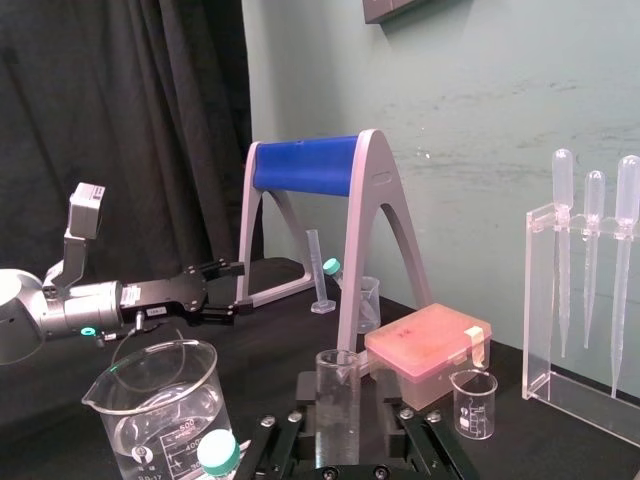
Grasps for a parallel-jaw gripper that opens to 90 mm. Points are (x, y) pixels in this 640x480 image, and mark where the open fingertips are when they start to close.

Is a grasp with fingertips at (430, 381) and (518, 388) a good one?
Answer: No

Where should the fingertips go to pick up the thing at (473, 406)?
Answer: [[440, 404], [510, 412]]

